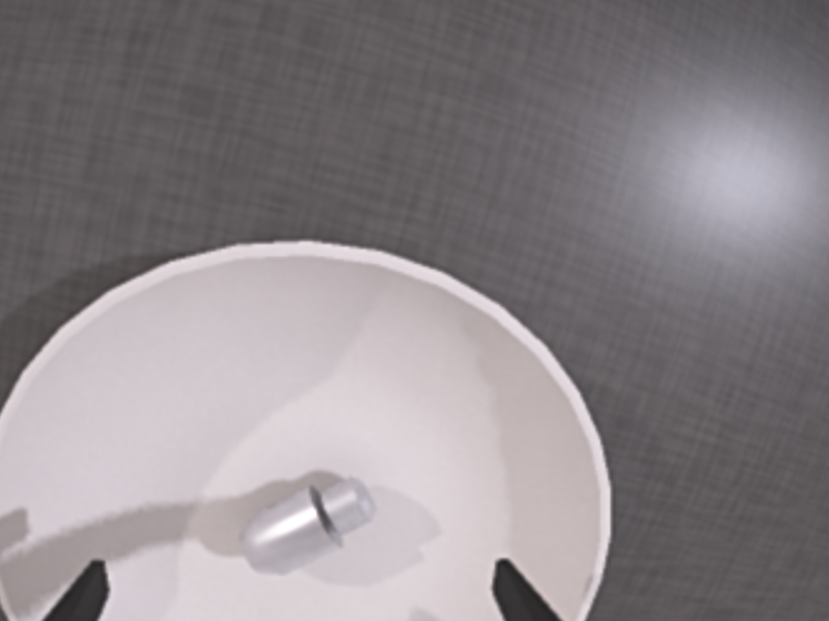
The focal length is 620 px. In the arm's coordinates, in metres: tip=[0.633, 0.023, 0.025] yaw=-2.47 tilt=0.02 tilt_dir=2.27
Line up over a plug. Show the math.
Plug: at (305, 526)
Spot straight below the gripper: (299, 473)
Gap right in the image ≈ 0.002 m
Gap up in the image ≈ -0.007 m
Image right, in the arm's axes = (cos(yaw), sin(yaw)) = (cos(-2.47), sin(-2.47)) = (-0.783, -0.622)
Image up, in the arm's axes = (-sin(yaw), cos(yaw)) = (0.622, -0.783)
Move = gap right × image right + gap up × image up = 0.002 × (-0.783, -0.622) + (-0.007) × (0.622, -0.783) = (-0.006, 0.004) m
Target = tip + move = (0.633, 0.023) + (-0.006, 0.004) = (0.627, 0.027) m
Length of the move = √((-0.006)² + 0.004²) = 0.007 m
Already lined up (within 0.02 m)? 0.007 < 0.02, so yes
